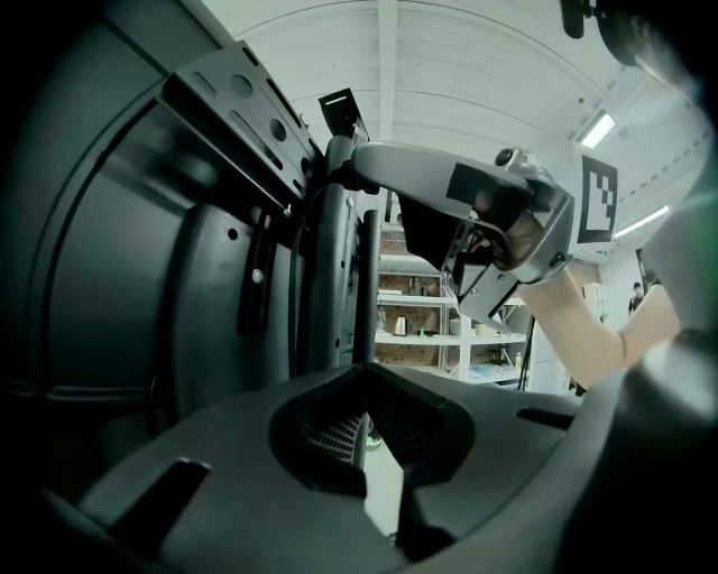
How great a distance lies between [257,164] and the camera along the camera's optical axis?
5.34 inches

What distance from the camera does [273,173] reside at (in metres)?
0.151

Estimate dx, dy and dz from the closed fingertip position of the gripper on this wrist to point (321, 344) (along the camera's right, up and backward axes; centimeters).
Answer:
(-4.9, -1.1, -5.8)

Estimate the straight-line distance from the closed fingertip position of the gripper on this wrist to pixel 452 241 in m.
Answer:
0.116

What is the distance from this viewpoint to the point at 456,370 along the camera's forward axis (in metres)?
1.698

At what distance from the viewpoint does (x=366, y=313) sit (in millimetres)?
365

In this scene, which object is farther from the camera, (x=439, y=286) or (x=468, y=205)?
(x=439, y=286)

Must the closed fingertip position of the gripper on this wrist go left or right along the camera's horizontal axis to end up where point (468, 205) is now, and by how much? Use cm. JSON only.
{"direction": "right", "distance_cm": 5.1}

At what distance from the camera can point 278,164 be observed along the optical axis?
0.520 feet

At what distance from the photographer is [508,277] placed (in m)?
0.099

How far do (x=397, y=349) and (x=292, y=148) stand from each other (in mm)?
2463

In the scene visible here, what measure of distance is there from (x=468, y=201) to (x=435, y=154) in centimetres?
3.0

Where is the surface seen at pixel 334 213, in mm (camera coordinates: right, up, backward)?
(-32, 85, -198)

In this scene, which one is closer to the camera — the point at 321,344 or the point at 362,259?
the point at 321,344

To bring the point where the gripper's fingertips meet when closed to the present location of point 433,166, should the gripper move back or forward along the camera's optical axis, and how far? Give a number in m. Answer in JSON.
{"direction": "back", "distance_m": 0.035}

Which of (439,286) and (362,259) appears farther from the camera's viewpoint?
(439,286)

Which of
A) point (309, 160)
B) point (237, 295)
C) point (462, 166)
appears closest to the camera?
point (462, 166)

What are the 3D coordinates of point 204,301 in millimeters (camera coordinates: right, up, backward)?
(-147, -17, -126)

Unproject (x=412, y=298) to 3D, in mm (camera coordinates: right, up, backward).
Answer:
(519, -163, -1666)

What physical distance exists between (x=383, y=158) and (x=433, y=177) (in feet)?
0.096

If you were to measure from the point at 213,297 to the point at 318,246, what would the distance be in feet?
0.400

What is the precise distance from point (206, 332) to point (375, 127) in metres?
1.908

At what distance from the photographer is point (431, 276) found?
94.93 inches

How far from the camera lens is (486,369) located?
5.742 ft

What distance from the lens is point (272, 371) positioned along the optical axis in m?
0.192

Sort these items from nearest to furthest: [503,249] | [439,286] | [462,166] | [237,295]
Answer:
[462,166] → [503,249] → [237,295] → [439,286]

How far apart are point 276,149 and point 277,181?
0.037 m
